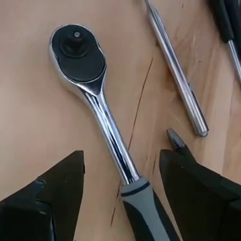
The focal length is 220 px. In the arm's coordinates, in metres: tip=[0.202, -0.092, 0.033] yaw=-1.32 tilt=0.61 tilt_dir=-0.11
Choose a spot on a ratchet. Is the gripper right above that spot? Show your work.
Ratchet: at (93, 100)
Spot straight below the gripper: (100, 163)
Offset right in the picture ≈ -0.008 m
Offset up in the picture ≈ 0.041 m
Picture right, in the arm's axes = (cos(yaw), sin(yaw)) = (cos(-1.32), sin(-1.32)) = (0.248, -0.969)
Picture up, in the arm's axes = (-sin(yaw), cos(yaw)) = (0.969, 0.248)
Move = offset right × picture right + offset up × picture up = -0.008 × (0.248, -0.969) + 0.041 × (0.969, 0.248) = (0.038, 0.018) m
New position = tip + move = (0.202, -0.092) + (0.038, 0.018) = (0.240, -0.074) m
Distance to move = √(0.038² + 0.018²) = 0.042 m
Lined up (within 0.02 m)? 0.042 ≥ 0.02, so no
